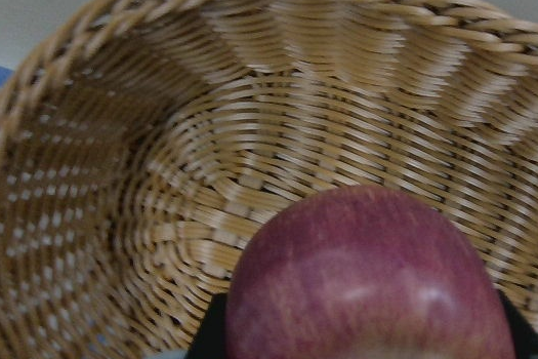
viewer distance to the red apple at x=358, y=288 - 13.0 centimeters
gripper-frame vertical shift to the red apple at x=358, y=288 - 2.0 centimeters up
